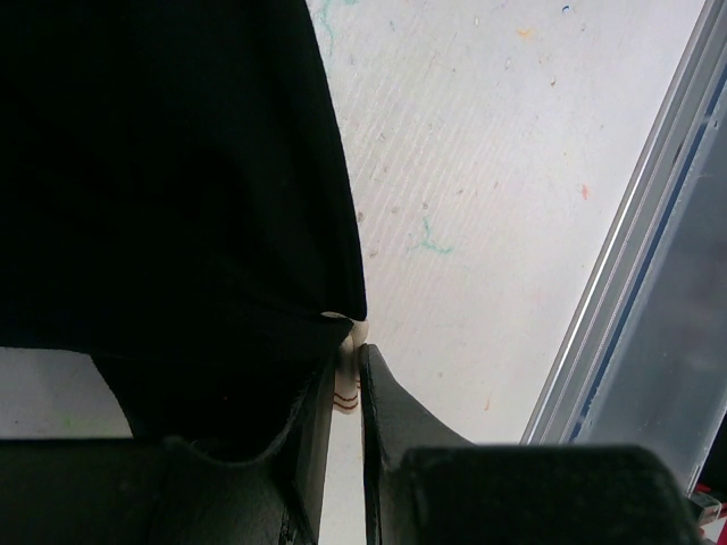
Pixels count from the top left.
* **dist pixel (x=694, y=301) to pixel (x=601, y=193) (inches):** 10
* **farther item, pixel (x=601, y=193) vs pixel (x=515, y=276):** pixel (x=601, y=193)
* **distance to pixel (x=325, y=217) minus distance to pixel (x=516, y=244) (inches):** -3
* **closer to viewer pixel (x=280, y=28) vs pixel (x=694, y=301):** pixel (x=280, y=28)
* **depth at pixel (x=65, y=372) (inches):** 4
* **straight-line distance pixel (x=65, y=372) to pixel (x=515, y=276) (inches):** 8
